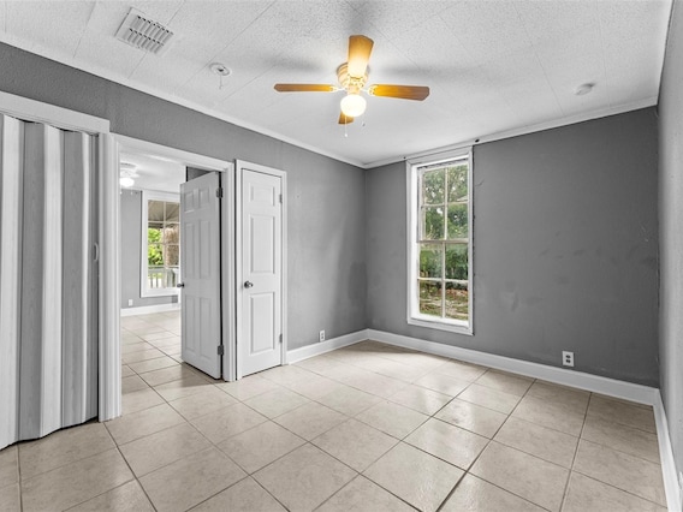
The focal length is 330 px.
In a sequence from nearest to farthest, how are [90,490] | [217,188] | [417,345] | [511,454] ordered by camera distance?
1. [90,490]
2. [511,454]
3. [217,188]
4. [417,345]

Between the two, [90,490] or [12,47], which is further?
[12,47]

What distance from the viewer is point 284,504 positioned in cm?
168

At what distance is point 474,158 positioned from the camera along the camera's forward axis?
390 cm

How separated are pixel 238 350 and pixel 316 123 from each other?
2456mm

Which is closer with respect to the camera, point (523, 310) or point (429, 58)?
point (429, 58)

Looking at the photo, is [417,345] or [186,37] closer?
[186,37]

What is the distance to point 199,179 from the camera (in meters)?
3.61

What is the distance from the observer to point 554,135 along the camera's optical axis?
3.33m

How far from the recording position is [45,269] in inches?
88.4

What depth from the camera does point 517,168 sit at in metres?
3.57

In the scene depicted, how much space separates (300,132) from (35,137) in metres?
2.25

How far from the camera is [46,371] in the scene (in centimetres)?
225

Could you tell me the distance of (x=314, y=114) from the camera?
10.5 feet

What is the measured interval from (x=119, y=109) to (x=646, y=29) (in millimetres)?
3596

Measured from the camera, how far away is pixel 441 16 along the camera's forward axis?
1.89m

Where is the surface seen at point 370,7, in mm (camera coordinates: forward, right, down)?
(1821, 161, -1362)

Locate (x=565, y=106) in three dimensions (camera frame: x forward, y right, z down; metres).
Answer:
(3.01, 2.02, -1.35)

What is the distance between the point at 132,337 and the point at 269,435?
3855 mm

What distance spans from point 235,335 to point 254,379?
489 mm

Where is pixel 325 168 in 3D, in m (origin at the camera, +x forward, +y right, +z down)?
(4.41, -0.22, -1.16)

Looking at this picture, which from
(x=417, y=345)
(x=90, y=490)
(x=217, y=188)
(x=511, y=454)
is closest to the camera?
(x=90, y=490)

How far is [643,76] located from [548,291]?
6.29 ft
